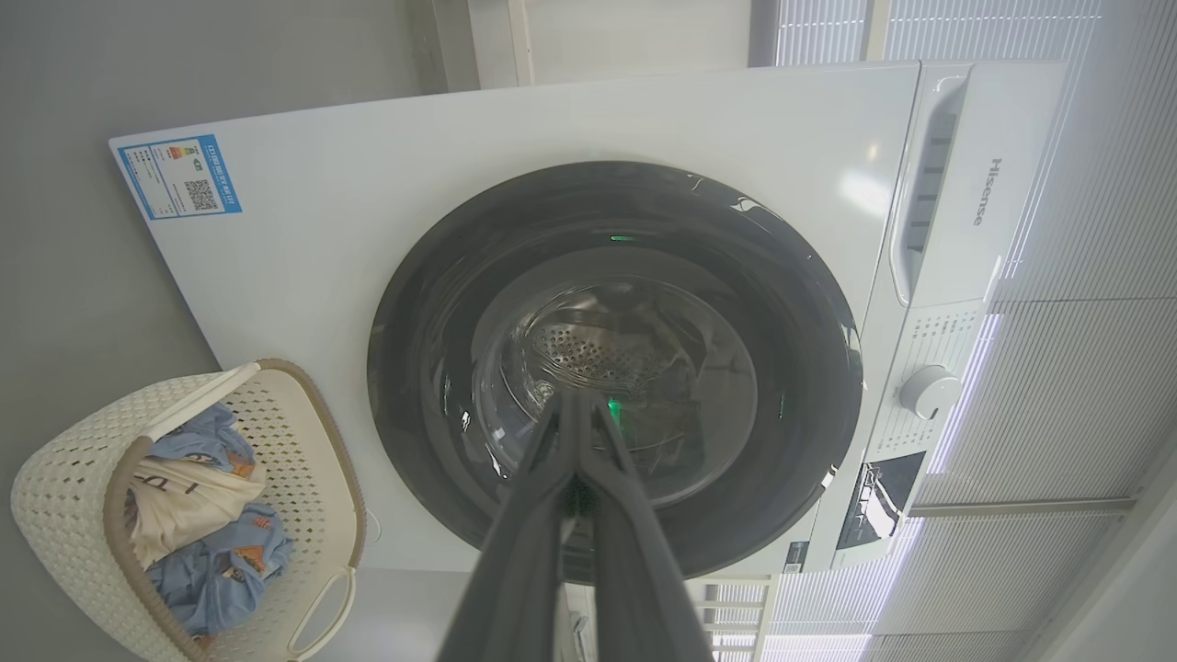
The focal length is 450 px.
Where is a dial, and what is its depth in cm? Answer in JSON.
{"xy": [924, 391], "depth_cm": 45.5}
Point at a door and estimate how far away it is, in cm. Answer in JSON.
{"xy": [414, 303], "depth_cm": 41.4}
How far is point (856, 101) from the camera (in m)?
0.343
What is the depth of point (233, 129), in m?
0.381
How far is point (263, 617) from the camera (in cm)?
48.7
